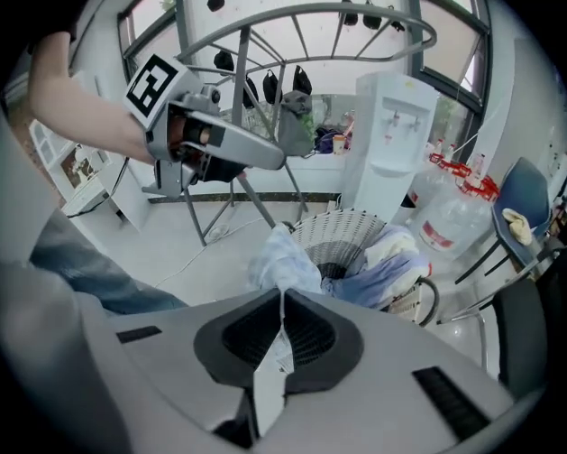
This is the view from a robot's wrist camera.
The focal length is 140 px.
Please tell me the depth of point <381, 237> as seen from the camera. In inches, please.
That's 13.5 in.
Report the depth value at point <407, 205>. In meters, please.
That's 0.737 m.
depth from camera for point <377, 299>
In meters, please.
Its depth is about 0.319 m.
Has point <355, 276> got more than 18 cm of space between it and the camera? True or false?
True.
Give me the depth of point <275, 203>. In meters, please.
I'd say 1.132 m.
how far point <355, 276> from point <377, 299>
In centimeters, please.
My estimate is 11.9 cm.
